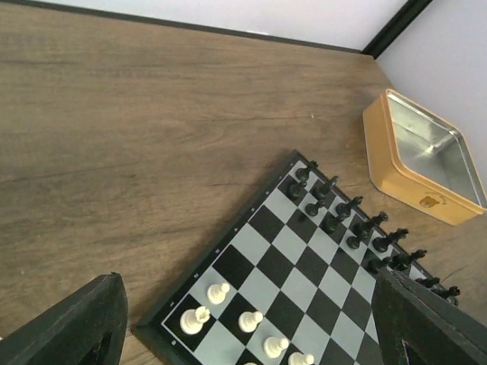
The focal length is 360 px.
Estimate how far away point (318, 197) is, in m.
0.422
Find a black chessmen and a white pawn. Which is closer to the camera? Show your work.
Black chessmen: at (380, 243), depth ≈ 41.8 cm
White pawn: at (193, 319), depth ≈ 26.8 cm
Depths: 26.8 < 41.8
Closer: white pawn
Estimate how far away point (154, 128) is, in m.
0.388
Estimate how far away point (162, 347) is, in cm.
25.7
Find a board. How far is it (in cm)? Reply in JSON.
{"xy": [287, 270], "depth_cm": 34.5}
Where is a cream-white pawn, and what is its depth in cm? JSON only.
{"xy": [297, 360], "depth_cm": 29.2}
